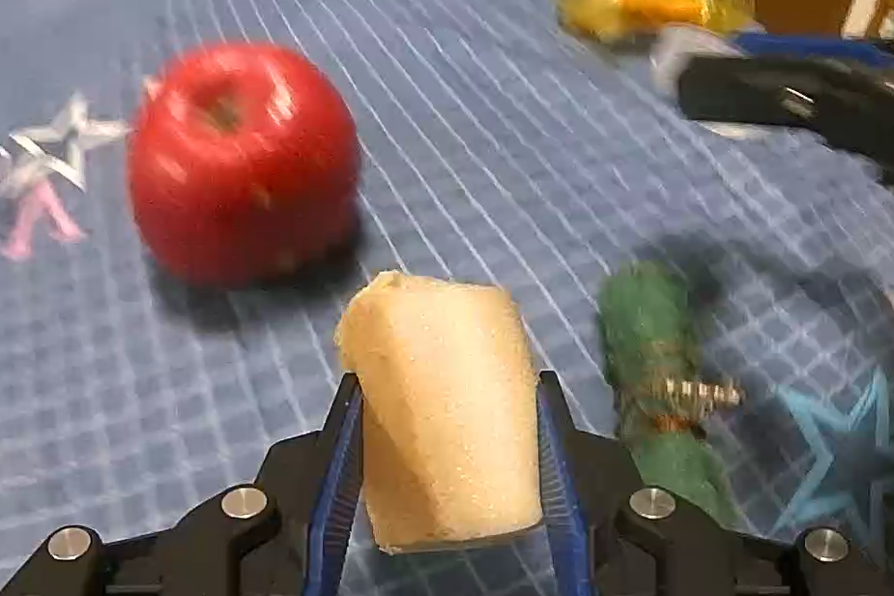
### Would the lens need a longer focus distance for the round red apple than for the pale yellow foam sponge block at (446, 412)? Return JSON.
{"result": "yes"}

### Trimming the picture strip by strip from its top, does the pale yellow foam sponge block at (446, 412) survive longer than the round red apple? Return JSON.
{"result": "yes"}

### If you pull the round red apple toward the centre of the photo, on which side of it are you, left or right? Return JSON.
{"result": "right"}

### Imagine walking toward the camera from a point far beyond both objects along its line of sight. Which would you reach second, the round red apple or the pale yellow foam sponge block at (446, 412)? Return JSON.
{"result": "the pale yellow foam sponge block"}

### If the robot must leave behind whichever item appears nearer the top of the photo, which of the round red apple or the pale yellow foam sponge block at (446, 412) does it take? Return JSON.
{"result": "the pale yellow foam sponge block"}

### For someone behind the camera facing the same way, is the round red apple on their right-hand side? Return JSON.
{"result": "no"}

